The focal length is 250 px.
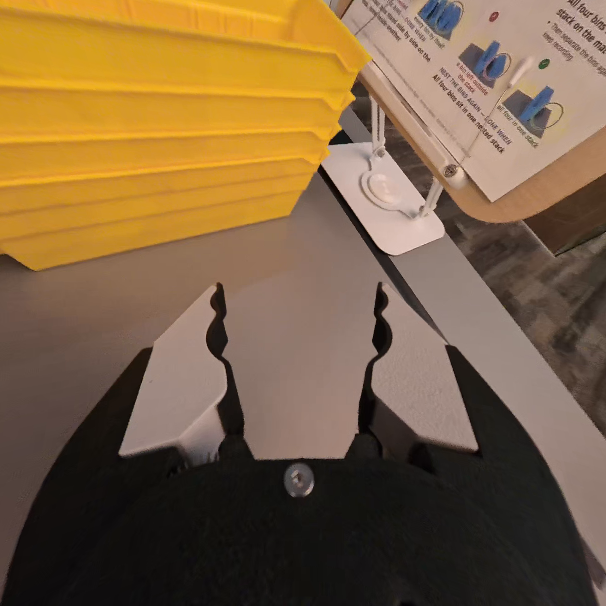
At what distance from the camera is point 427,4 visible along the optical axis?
248mm

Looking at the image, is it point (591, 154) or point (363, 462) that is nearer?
point (363, 462)

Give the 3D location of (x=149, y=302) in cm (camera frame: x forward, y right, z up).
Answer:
(24.2, -14.6, 0.0)

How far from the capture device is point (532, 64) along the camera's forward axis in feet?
0.69

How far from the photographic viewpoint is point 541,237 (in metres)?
2.05

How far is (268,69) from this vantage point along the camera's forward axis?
16.2 centimetres

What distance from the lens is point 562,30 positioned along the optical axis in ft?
0.65

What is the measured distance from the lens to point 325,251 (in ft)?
1.12

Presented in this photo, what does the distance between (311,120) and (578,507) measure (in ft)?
1.71

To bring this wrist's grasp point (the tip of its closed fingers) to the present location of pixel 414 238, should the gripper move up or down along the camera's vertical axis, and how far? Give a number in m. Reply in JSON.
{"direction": "up", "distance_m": 0.091}

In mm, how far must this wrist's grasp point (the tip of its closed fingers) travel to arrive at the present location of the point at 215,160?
132

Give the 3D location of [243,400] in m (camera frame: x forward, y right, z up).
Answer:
(0.235, -0.055, -0.090)

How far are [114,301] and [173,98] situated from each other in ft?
0.57

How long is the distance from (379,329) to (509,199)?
23.4cm

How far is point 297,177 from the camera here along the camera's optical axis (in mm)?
272

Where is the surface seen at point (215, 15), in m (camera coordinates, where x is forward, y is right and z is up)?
(0.201, -0.069, 0.227)

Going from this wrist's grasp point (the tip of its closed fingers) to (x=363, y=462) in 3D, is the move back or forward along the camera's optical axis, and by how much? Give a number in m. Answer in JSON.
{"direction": "back", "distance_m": 0.101}

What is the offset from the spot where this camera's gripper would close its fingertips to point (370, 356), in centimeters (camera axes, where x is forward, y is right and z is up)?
(14.4, 8.0, -7.6)

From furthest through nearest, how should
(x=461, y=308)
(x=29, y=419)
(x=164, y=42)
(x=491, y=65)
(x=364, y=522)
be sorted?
1. (x=461, y=308)
2. (x=491, y=65)
3. (x=29, y=419)
4. (x=164, y=42)
5. (x=364, y=522)

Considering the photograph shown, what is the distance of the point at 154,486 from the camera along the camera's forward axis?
5.3cm

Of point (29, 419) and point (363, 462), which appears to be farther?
point (29, 419)

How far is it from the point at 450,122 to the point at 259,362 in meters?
0.30

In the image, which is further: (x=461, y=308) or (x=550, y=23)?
(x=461, y=308)

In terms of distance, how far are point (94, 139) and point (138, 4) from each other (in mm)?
116

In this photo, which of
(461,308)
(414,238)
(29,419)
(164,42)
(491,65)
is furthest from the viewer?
(414,238)

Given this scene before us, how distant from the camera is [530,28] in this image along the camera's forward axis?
0.21 meters

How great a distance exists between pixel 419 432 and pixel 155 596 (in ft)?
0.19
